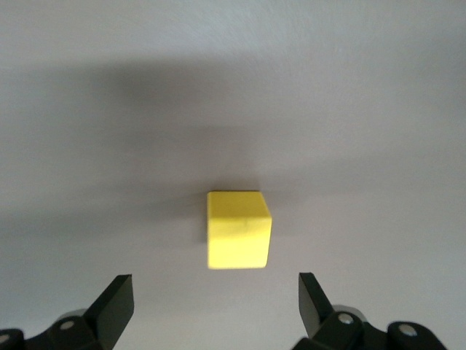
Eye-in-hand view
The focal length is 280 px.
<question>For the fingertips to meet the block itself @ <239, 229>, what sideways, vertical and forward/back shift is required? Use cm. Just the number. Positive means right and up and forward.</question>
<answer>(1.5, 1.3, 5.3)</answer>
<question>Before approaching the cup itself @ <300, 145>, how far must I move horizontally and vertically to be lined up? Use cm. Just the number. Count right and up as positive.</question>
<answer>not found</answer>
